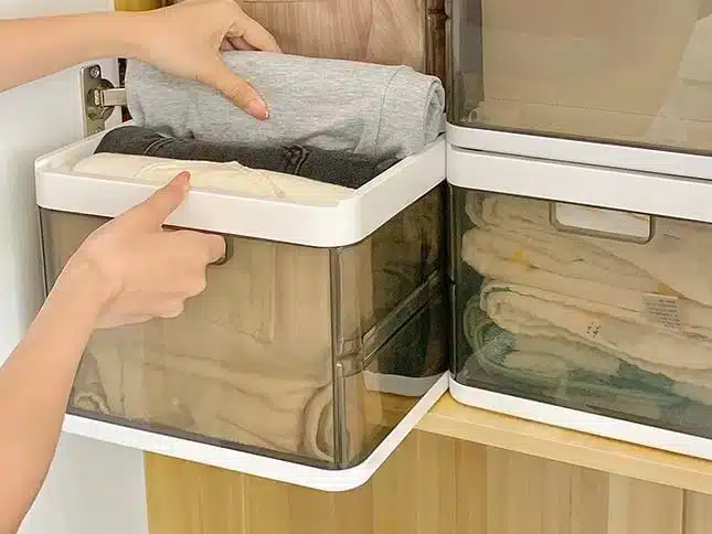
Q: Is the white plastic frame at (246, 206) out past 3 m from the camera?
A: No
